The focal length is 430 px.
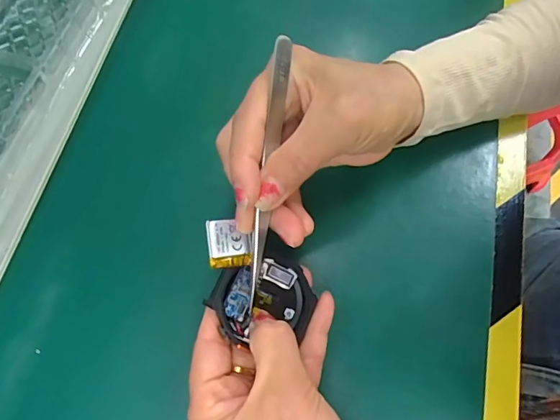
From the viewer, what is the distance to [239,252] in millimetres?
208

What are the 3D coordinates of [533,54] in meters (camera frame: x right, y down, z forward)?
(0.148, -0.091, 0.251)

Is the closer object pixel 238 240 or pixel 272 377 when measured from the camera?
pixel 272 377

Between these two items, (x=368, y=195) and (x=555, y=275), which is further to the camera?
(x=555, y=275)

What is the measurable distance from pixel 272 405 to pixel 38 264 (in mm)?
253

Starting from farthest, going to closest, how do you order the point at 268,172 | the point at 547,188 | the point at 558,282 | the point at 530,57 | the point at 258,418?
the point at 547,188 > the point at 558,282 > the point at 530,57 > the point at 268,172 > the point at 258,418

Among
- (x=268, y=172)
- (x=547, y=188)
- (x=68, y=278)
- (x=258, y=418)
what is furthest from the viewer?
(x=547, y=188)

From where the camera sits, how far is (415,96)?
220 millimetres

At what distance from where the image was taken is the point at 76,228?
1.179ft

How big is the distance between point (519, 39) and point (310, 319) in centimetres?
19.9

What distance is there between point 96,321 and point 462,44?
327 millimetres

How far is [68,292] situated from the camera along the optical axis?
0.342 meters

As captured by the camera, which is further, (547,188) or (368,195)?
(547,188)

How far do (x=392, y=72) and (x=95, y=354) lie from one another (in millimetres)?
296

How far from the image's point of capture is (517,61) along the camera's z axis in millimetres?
246

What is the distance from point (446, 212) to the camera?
272 millimetres

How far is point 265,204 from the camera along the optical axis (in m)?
0.193

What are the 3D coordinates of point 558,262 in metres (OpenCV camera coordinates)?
(0.271, 0.051, 0.418)

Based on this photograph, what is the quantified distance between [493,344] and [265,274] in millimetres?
137

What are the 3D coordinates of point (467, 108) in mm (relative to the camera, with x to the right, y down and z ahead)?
(108, -59, 247)

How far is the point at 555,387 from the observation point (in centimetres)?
31.5

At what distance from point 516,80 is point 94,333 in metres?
0.346

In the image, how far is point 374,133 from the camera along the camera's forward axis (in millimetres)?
202
